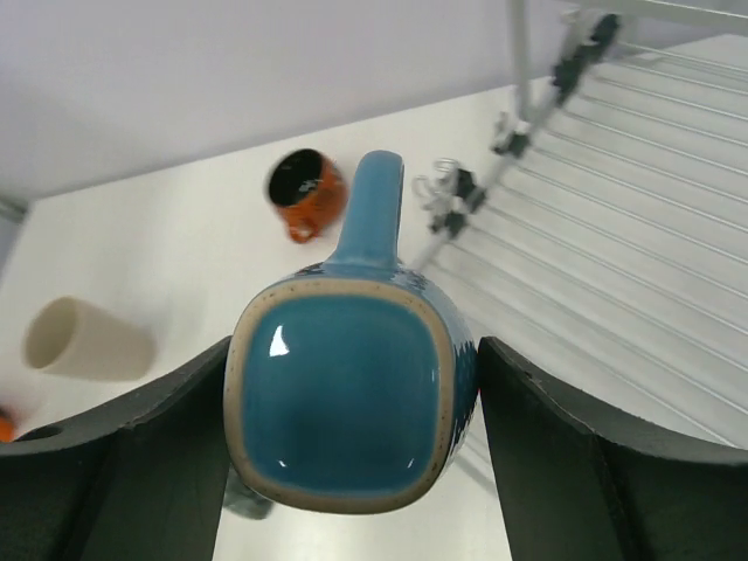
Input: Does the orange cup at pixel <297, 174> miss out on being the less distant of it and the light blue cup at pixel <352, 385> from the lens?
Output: yes
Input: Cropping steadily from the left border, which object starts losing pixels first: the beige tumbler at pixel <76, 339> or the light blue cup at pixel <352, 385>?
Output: the beige tumbler
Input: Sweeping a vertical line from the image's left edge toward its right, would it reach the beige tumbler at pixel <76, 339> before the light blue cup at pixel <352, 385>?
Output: yes
